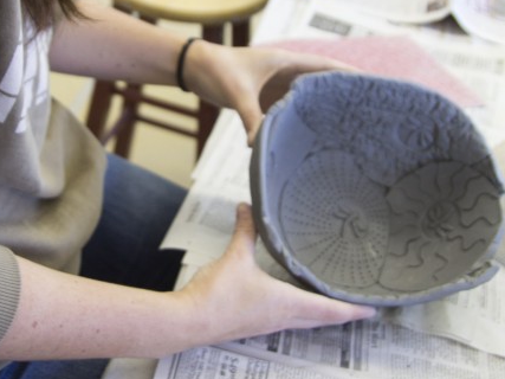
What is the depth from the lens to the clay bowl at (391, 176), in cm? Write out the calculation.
Opposite edges: (250, 190), (503, 190)
Real size parallel to the image plane ≈ 28.0 cm
Size in the image = 503 − 250 = 253 px
Focal length ≈ 870 px
Depth = focal length × real size / size in the image = 870 × 28.0 / 253 = 96.3 cm
